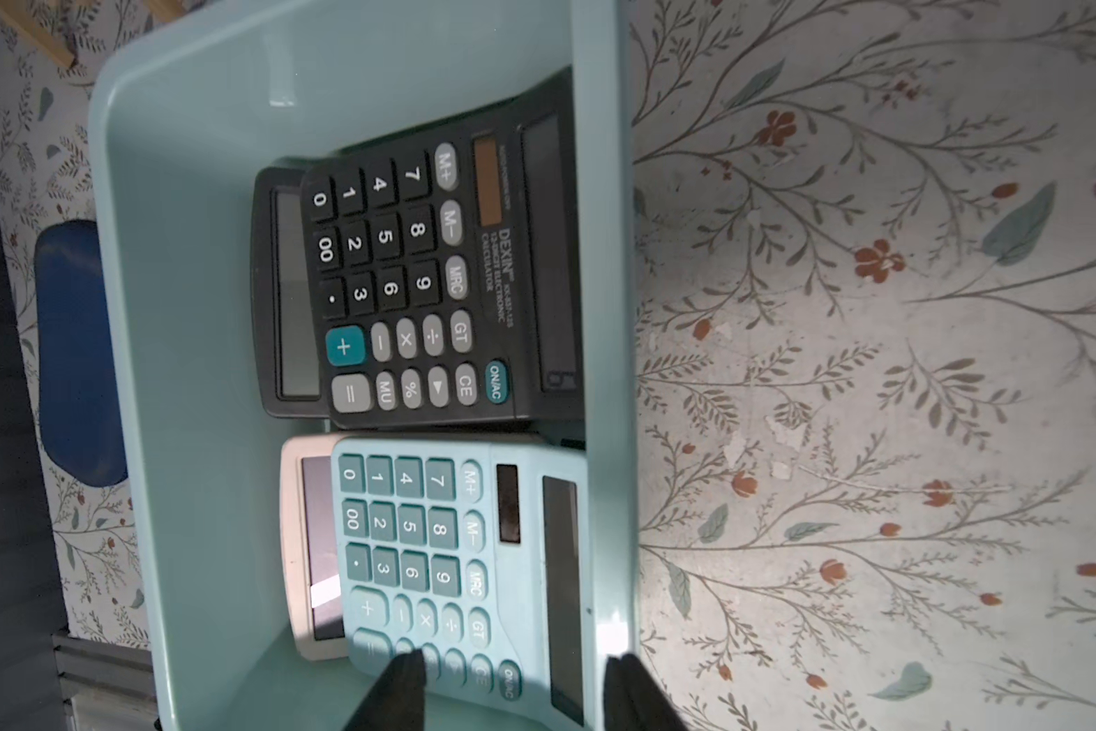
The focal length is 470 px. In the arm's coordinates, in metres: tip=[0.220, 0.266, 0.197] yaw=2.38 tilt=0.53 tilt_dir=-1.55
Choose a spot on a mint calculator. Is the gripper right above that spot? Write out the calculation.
Mint calculator: pixel (462, 525)
Going straight down, the gripper lands at: (584, 577)
Offset right in the image ≈ -0.073 m
Offset up in the image ≈ -0.012 m (measured parallel to the ground, though from here the point appears above the landing spot)
Image right, in the arm's axes = (cos(yaw), sin(yaw)) = (cos(2.38), sin(2.38)) = (-0.724, 0.690)
Image up, in the arm's axes = (-sin(yaw), cos(yaw)) = (-0.690, -0.724)
Move = offset right × image right + offset up × image up = -0.073 × (-0.724, 0.690) + (-0.012) × (-0.690, -0.724) = (0.061, -0.042) m
Goal = tip + move = (0.220, 0.266) + (0.061, -0.042) = (0.281, 0.224) m
Distance to move = √(0.061² + (-0.042)²) = 0.074 m
Lined up (within 0.02 m)? 0.074 ≥ 0.02, so no
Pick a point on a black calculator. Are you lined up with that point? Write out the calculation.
Black calculator: pixel (416, 283)
Going straight down, the gripper lands at: (584, 577)
Offset right in the image ≈ -0.095 m
Offset up in the image ≈ 0.093 m
Image right, in the arm's axes = (cos(yaw), sin(yaw)) = (cos(2.38), sin(2.38)) = (-0.724, 0.690)
Image up, in the arm's axes = (-sin(yaw), cos(yaw)) = (-0.690, -0.724)
Move = offset right × image right + offset up × image up = -0.095 × (-0.724, 0.690) + 0.093 × (-0.690, -0.724) = (0.005, -0.133) m
Goal = tip + move = (0.220, 0.266) + (0.005, -0.133) = (0.225, 0.133) m
Distance to move = √(0.005² + (-0.133)²) = 0.133 m
Lined up (within 0.02 m)? 0.133 ≥ 0.02, so no
